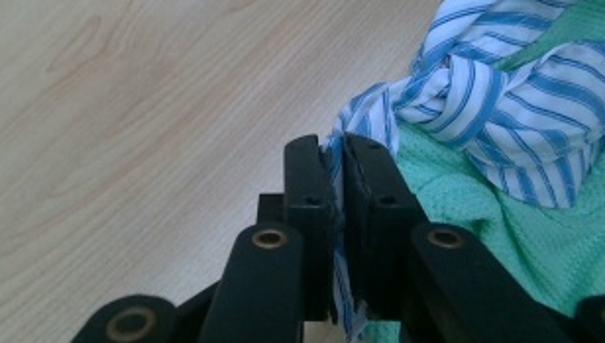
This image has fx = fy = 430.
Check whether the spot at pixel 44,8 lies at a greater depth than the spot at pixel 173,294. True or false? true
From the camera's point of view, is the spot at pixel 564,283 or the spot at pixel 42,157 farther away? spot at pixel 42,157
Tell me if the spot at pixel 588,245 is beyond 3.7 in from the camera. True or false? true
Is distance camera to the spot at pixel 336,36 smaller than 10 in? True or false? true
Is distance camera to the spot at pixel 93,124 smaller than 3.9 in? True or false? false
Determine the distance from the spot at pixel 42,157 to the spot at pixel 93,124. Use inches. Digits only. 1.0
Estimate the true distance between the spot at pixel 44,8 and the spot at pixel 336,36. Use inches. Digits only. 5.8
